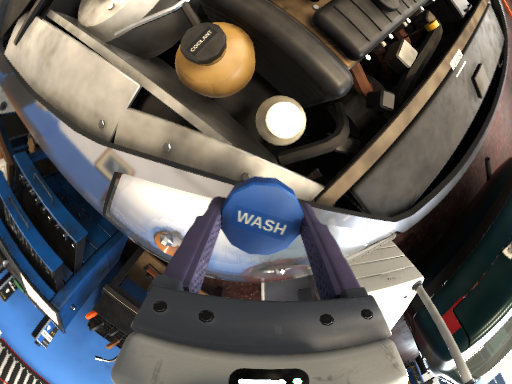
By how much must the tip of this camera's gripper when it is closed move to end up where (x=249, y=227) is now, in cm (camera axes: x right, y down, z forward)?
(-1.0, 1.2, -2.4)

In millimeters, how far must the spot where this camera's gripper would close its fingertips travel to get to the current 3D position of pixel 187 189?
109

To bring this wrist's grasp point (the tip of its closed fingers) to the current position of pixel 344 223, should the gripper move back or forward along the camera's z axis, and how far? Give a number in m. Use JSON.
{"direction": "forward", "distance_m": 0.100}

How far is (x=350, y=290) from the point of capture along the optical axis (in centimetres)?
7.0

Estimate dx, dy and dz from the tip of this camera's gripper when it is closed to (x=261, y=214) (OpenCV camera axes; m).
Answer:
(-0.001, 0.002, -0.028)

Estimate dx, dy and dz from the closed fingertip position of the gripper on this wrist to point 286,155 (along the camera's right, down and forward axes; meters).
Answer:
(0.049, -0.078, 0.168)

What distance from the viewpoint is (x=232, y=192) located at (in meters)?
0.14

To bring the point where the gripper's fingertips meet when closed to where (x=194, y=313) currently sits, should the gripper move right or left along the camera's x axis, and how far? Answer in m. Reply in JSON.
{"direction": "left", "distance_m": 0.023}

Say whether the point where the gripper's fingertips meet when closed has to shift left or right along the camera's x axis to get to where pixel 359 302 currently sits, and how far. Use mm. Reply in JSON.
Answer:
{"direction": "right", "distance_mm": 32}

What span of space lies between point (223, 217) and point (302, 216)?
5.8cm

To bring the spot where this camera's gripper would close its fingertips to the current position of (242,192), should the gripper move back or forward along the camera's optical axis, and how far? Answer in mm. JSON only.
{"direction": "back", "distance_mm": 33}

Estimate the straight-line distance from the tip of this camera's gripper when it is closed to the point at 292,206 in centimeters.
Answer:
3.7

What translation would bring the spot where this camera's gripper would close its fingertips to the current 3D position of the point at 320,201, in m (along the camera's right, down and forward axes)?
(0.101, 0.001, 0.142)

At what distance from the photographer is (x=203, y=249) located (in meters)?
0.10

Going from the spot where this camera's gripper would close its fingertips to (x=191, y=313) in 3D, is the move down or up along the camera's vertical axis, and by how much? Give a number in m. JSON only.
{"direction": "down", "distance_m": 0.022}

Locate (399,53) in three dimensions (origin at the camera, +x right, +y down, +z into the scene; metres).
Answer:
(0.299, -0.289, 0.255)

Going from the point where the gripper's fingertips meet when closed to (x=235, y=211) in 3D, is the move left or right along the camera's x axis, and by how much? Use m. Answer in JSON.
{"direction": "left", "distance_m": 0.020}

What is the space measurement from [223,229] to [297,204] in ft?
0.19

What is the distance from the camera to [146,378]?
0.084ft

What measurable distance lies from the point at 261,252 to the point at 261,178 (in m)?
0.06
